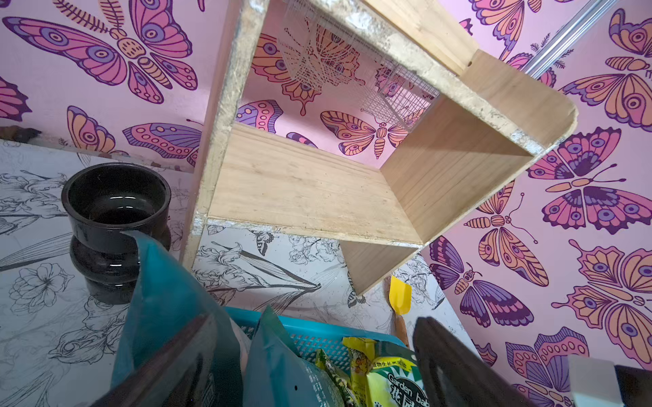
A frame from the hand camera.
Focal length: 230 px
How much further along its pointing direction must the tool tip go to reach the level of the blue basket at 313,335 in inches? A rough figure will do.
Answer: Approximately 6 in
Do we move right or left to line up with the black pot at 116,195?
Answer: Left
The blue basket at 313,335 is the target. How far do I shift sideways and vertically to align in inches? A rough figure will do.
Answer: Left 0 in, then down 9 in
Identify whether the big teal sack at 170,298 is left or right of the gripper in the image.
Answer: Left
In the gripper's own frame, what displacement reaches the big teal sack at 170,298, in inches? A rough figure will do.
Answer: Left 3 in, then down 1 in, then forward 1 in
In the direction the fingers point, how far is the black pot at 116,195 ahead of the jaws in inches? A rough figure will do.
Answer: Approximately 8 in
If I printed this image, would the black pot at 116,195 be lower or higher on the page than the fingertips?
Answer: Higher
